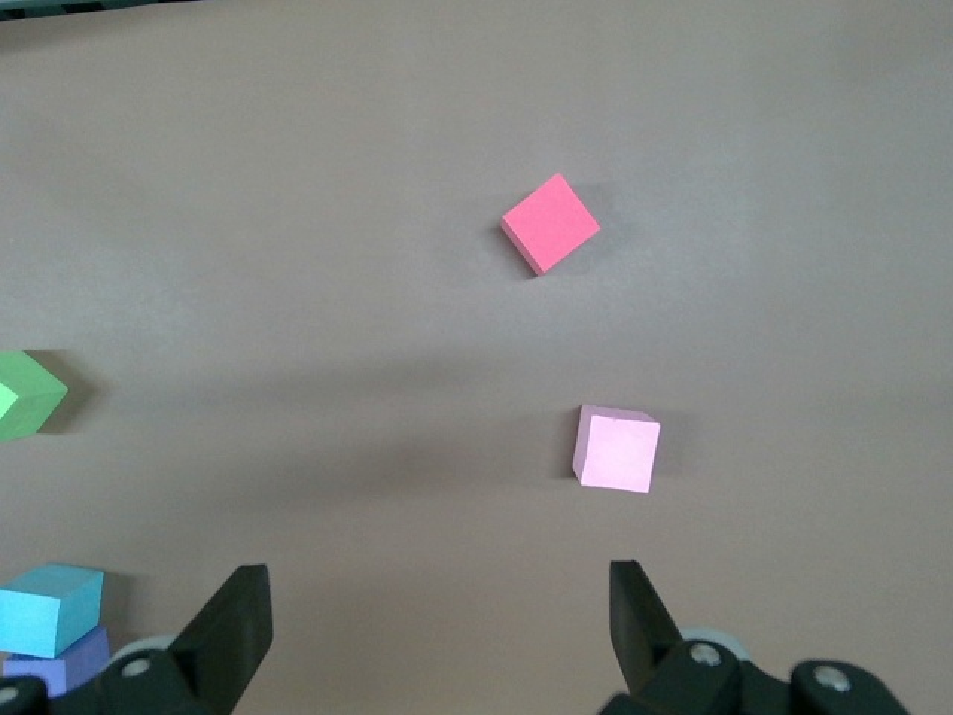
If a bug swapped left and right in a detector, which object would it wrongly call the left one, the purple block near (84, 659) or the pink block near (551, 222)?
the pink block
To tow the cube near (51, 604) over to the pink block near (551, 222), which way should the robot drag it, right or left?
right
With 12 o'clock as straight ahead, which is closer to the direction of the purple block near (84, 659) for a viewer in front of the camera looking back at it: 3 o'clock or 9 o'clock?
3 o'clock
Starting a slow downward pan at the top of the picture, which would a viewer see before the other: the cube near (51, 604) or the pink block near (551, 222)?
the pink block
